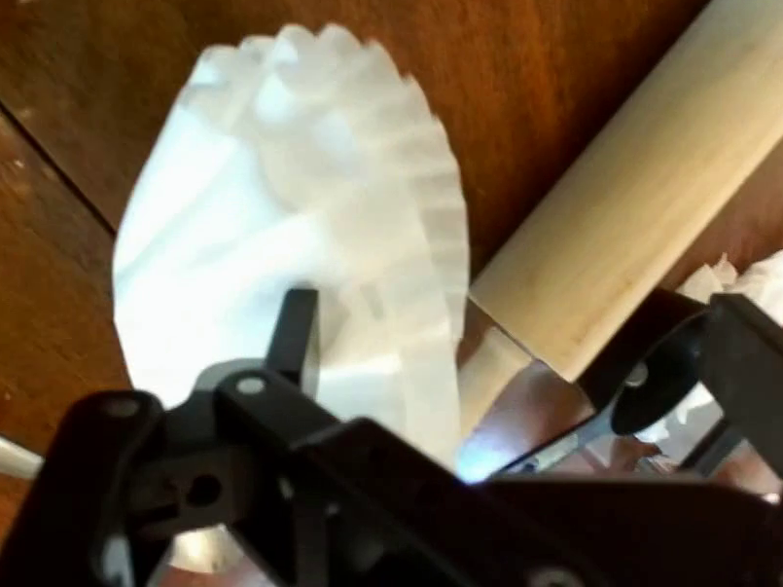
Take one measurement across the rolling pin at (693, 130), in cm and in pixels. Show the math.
True span ≈ 5.6 cm
Edge pixels: (640, 85), (747, 177)
Span in pixels = √((747 − 640)² + (177 − 85)²) = 141 px
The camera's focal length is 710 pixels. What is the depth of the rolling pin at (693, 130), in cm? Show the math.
Depth = focal length × true span ÷ span in pixels = 710 × 5.6 ÷ 141 = 28.2 cm
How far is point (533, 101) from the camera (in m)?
0.282
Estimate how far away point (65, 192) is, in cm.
19.7
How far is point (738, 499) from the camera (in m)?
0.093
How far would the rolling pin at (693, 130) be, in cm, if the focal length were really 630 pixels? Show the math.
Depth = focal length × true span ÷ span in pixels = 630 × 5.6 ÷ 141 = 25.0 cm
